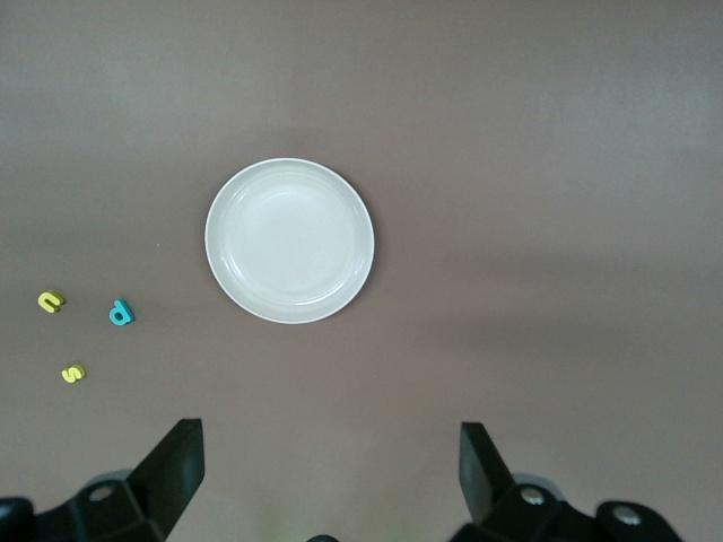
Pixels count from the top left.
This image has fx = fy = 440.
**Range to the point at column 354, row 182? Report lengths in centimetres. No need to be exact. Format: JSON**
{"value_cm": 52}

**Could you estimate how far the beige plate at column 289, row 238 is from the camera? Report lengths in centimetres. No need to be exact. Format: JSON**
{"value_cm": 54}

**How far is the point at column 504, row 69 from the beige plate at column 289, row 238? Report lengths in centimetres. No need to be exact. Format: JSON**
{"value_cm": 31}

